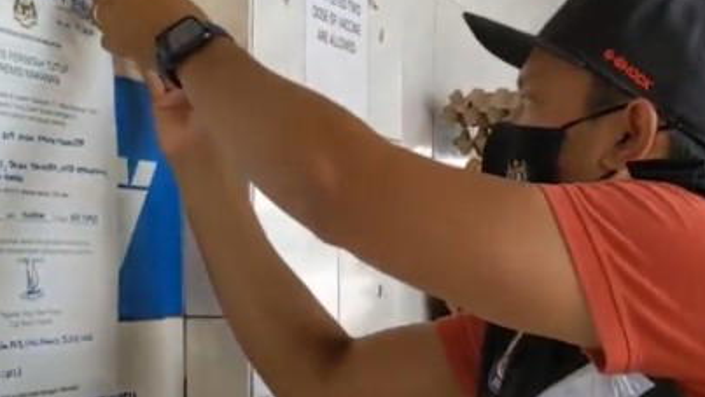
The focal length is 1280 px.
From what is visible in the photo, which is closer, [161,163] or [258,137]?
[258,137]

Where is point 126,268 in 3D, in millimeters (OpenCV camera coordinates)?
(-237, 73, 1346)

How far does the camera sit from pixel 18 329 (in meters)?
1.18

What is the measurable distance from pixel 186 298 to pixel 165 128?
0.66ft

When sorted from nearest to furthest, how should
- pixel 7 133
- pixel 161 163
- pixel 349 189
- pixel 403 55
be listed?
pixel 349 189, pixel 7 133, pixel 161 163, pixel 403 55

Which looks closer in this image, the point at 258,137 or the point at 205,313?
the point at 258,137

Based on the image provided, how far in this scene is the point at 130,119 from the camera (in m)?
1.36

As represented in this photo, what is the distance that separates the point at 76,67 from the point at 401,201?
0.45 meters

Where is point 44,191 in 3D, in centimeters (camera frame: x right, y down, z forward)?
(-29, -1, 122)

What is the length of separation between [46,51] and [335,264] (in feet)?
1.75

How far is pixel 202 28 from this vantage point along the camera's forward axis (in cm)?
116

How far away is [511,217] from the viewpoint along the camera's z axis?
972 mm

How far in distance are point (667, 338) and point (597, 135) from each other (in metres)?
0.30

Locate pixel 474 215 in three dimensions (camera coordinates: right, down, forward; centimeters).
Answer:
(9, 1, 96)

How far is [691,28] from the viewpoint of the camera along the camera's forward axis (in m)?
1.24

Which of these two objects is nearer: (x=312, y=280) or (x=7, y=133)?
(x=7, y=133)

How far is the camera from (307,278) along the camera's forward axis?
155 cm

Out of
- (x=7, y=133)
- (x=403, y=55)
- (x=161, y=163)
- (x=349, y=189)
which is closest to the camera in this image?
(x=349, y=189)

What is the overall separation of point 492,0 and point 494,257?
6.87 ft

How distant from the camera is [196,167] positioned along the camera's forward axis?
1363mm

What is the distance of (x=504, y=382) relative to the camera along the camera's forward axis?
1207mm

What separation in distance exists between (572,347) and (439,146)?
139 cm

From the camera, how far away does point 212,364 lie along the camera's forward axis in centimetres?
143
